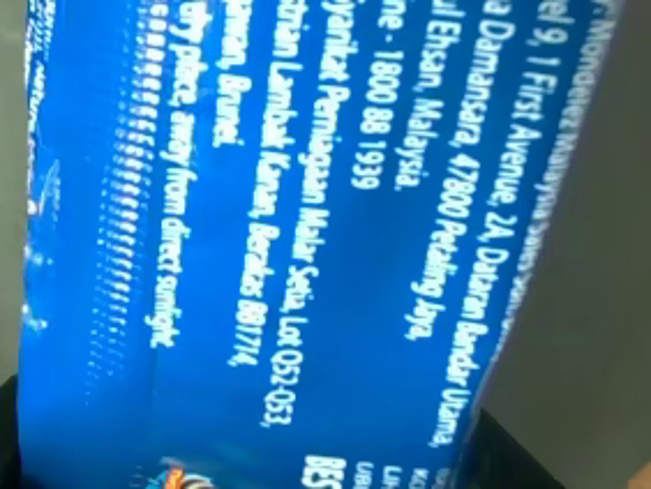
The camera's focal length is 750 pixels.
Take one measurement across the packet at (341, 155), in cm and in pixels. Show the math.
True size: about 4.2 cm
Endpoints: (30, 149), (566, 160)
Size in the image = sqrt((566 - 30)^2 + (160 - 149)^2) = 536 px
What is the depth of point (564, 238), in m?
0.237
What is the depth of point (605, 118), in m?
0.228
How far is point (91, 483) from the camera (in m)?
0.068
